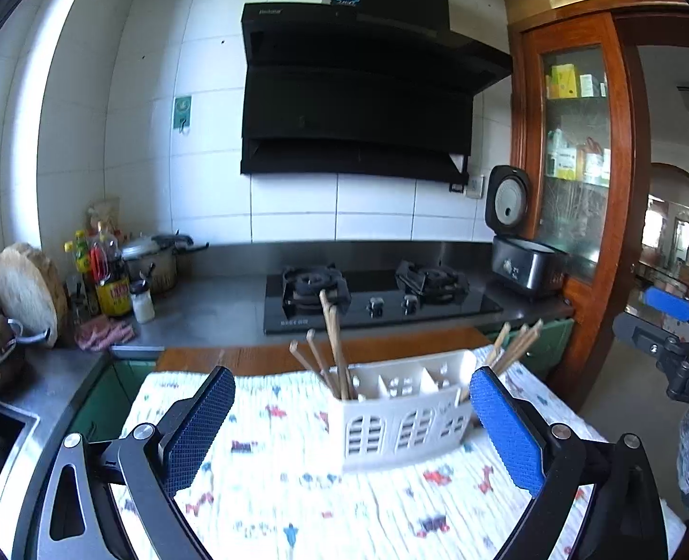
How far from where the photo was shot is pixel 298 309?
2.696 ft

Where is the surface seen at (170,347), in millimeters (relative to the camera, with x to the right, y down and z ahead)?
(-416, 158, 600)

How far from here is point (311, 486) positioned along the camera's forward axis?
305mm

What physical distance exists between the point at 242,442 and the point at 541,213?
141.4 cm

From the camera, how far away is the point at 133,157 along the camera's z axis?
2.800 feet

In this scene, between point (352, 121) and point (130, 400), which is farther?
point (352, 121)

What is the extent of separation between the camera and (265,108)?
844 millimetres

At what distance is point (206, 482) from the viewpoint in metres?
0.287

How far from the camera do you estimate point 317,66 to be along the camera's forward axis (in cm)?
82.2

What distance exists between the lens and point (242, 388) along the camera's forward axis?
0.479 metres

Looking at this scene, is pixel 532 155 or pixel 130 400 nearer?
pixel 130 400

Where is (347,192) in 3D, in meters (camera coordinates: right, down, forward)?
(0.012, -0.337, 1.102)

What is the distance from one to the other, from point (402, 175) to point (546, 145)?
2.409 feet

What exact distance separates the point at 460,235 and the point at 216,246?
1051 mm

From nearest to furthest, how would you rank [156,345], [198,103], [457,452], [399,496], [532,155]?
[399,496] → [457,452] → [156,345] → [198,103] → [532,155]

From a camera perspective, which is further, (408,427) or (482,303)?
(482,303)

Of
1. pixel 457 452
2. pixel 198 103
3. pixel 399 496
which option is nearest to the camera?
pixel 399 496

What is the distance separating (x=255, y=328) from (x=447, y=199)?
3.124 ft

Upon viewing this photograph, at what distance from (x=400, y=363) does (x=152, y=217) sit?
1.085 meters

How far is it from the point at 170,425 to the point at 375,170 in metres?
1.081

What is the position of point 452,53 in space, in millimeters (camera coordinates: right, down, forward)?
(344, -740, 693)

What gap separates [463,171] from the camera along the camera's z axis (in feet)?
3.599

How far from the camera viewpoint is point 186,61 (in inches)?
30.30
